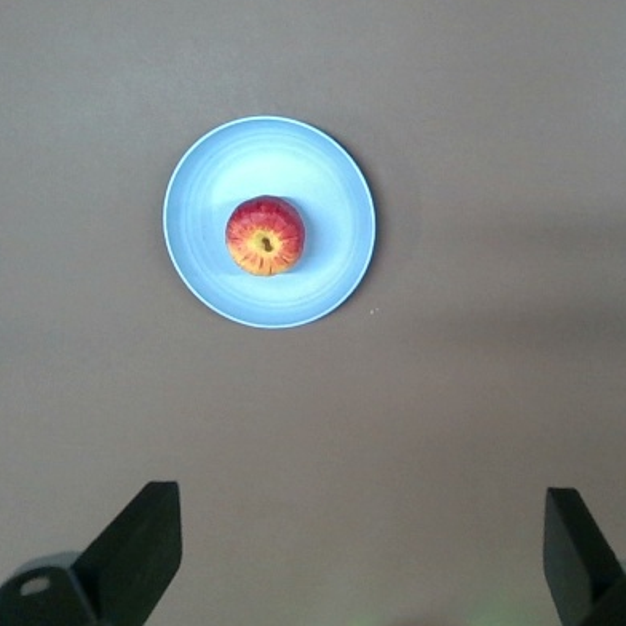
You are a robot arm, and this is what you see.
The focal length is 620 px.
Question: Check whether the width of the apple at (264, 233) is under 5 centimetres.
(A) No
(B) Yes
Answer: A

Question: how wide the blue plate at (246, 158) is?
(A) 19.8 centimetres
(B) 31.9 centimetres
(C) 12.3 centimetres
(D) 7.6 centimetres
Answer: A

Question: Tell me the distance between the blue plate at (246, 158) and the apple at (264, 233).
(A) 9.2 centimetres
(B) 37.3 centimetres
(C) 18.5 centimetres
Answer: A

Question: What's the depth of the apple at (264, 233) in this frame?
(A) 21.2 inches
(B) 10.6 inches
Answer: A

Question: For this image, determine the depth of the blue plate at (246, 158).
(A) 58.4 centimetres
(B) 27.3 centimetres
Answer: A

